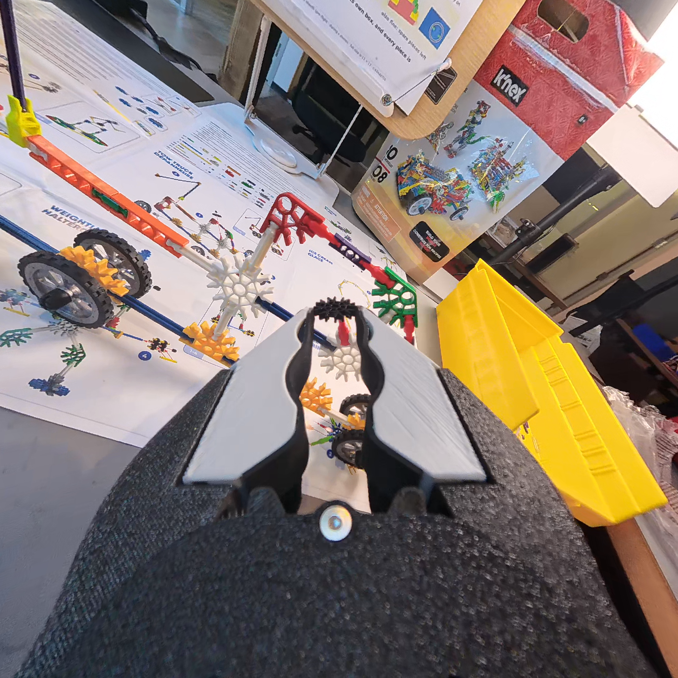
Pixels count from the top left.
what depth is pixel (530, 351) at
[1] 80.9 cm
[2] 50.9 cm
[2] 50.9 cm

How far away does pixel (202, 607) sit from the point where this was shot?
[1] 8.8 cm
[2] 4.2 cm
[2] 4.2 cm

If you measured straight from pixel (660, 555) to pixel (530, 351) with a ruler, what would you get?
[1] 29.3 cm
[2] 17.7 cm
[1] 29.3 cm

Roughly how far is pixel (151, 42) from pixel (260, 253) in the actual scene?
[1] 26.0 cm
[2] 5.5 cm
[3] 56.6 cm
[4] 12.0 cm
[3] 56.6 cm

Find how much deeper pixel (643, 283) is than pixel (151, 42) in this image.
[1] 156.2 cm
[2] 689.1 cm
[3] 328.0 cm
[3] 328.0 cm

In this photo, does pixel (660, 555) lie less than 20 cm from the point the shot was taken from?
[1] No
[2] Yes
[1] No

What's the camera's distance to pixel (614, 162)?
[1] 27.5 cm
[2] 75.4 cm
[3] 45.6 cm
[3] 45.6 cm

